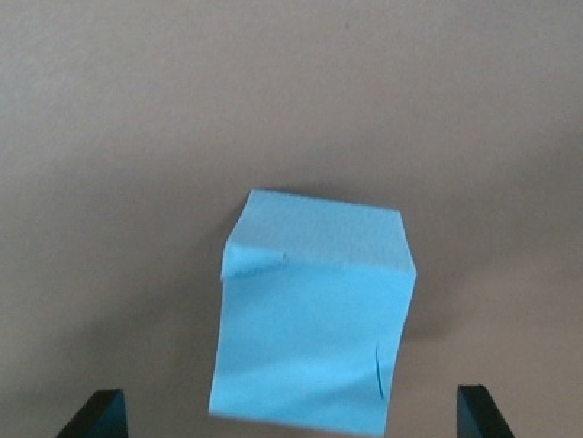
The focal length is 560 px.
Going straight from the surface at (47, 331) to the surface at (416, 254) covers 15.7 cm.
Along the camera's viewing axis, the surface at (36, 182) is 22.2 cm out.
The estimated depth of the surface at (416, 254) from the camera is 22.4 cm.
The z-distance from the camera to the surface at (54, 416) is 25.7 cm.
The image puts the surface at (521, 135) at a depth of 20.6 cm.
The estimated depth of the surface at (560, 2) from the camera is 18.9 cm.
